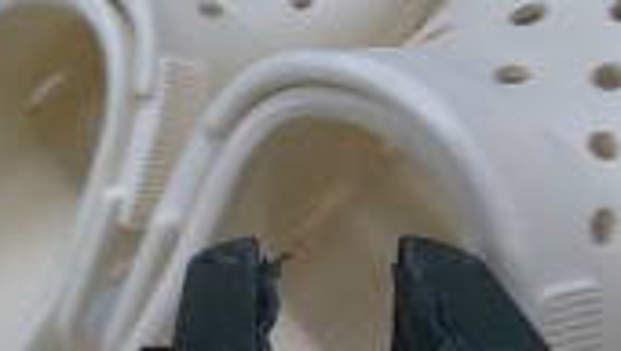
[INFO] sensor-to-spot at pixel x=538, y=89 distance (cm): 17.1
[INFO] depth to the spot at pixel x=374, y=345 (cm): 21.8
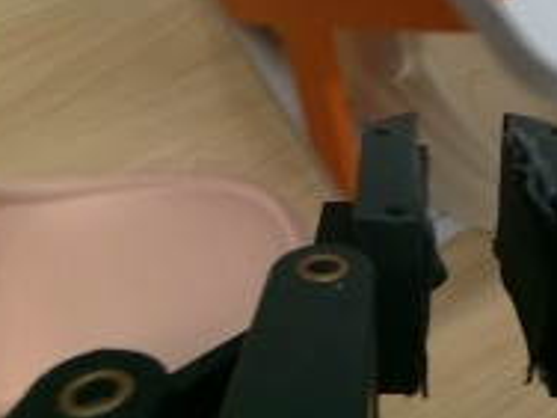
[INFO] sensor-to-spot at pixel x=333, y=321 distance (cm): 6.5
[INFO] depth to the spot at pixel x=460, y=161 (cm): 27.8
